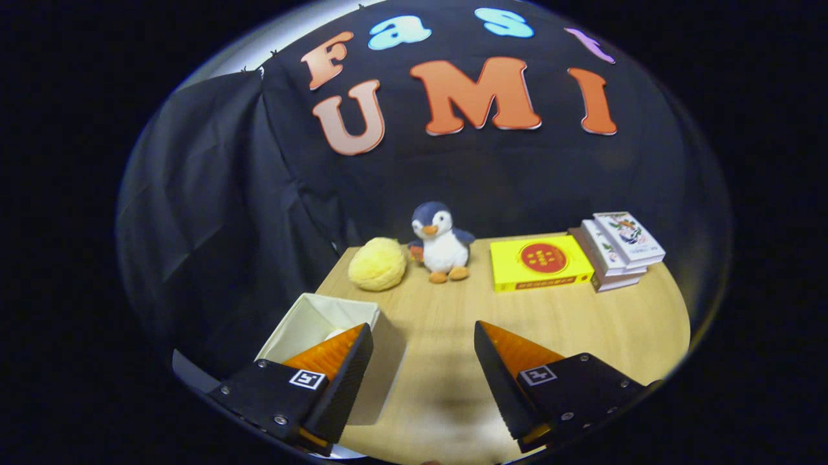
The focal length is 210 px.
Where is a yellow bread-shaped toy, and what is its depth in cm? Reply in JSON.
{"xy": [378, 263], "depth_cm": 52.6}
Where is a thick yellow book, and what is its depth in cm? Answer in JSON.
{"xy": [541, 262], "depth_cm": 47.2}
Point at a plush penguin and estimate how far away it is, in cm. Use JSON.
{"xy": [447, 241], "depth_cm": 52.7}
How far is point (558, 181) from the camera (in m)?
0.549
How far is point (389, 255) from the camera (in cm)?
54.9
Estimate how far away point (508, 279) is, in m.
0.456
